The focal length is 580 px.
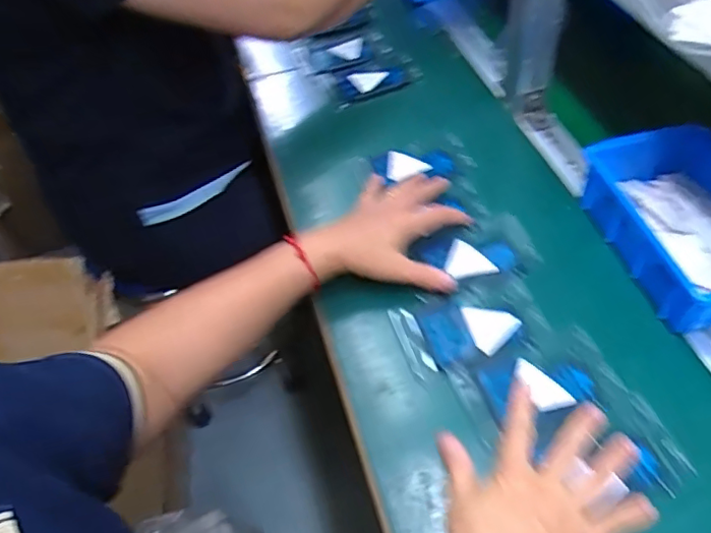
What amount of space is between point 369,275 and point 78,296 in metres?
0.602

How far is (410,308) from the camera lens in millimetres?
541

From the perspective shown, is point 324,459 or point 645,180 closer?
point 645,180

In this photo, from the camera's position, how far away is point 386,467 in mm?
457

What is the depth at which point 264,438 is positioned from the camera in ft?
4.030

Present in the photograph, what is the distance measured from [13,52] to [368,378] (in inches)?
24.64

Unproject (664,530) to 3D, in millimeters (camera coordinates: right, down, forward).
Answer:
(218, 186, 399)

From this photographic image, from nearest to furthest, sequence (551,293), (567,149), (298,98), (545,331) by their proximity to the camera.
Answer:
(545,331)
(551,293)
(567,149)
(298,98)

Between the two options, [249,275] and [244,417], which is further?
[244,417]

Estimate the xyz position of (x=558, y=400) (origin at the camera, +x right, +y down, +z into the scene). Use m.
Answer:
(0.164, 0.108, 0.460)

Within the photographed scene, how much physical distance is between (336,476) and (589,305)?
0.769 meters

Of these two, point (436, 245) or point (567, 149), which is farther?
point (567, 149)

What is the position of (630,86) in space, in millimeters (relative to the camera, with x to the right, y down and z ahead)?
(405, -264, 839)

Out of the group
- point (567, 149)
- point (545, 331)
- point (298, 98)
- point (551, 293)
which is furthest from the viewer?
point (298, 98)

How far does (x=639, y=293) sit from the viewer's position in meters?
0.529

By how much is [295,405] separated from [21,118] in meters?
0.745

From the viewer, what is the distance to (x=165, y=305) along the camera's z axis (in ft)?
1.640

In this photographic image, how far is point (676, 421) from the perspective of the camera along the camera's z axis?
44.8 centimetres

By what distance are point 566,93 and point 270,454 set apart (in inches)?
34.95

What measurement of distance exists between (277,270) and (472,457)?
22.7 centimetres

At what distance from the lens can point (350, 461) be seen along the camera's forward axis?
1167 mm

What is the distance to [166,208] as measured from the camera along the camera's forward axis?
2.769 feet

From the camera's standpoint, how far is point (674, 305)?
47.5 cm
